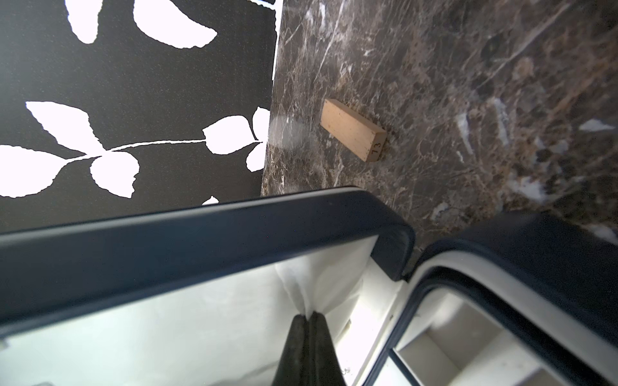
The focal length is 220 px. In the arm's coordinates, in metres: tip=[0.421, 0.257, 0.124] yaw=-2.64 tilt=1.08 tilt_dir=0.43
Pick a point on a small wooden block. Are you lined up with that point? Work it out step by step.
Small wooden block: pixel (352, 129)
Going straight down, the gripper lands at: (377, 287)
Offset right in the picture ~ -0.091 m
Offset up in the picture ~ 0.063 m
Picture right, in the arm's axes = (cos(yaw), sin(yaw)) = (cos(-2.64), sin(-2.64)) = (-0.877, -0.481)
Picture up, in the arm's axes = (-sin(yaw), cos(yaw)) = (0.481, -0.877)
Move = offset right * picture right + offset up * picture up = -0.091 * (-0.877, -0.481) + 0.063 * (0.481, -0.877) = (0.110, -0.011) m
Goal = tip + move = (0.421, 0.257) + (0.110, -0.011) = (0.531, 0.246) m
Length of the move = sqrt(0.110**2 + (-0.011)**2) = 0.111 m
Lined up (within 0.02 m)? 0.111 >= 0.02, so no
